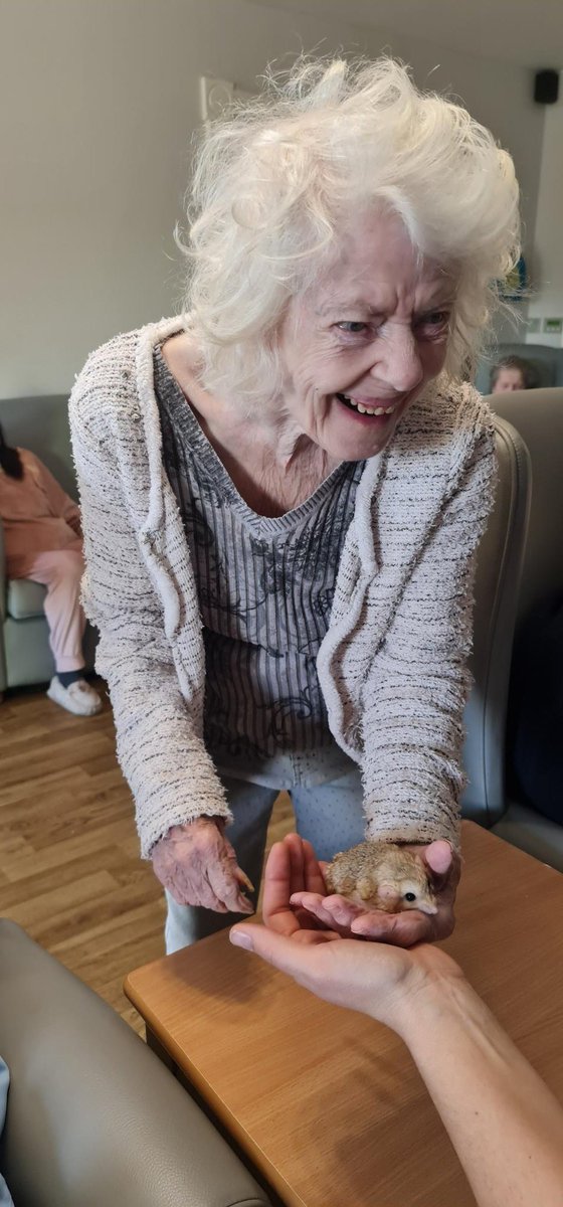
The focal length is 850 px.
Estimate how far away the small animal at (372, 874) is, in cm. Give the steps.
Endpoints: (323, 874), (430, 879)
Actual size ≈ 10.3 cm
Apparent size = sqrt((430 - 323)^2 + (879 - 874)^2) = 107 px
Distance from the camera = focal length * actual size / apparent size = 850 * 10.3 / 107 = 81.8 cm
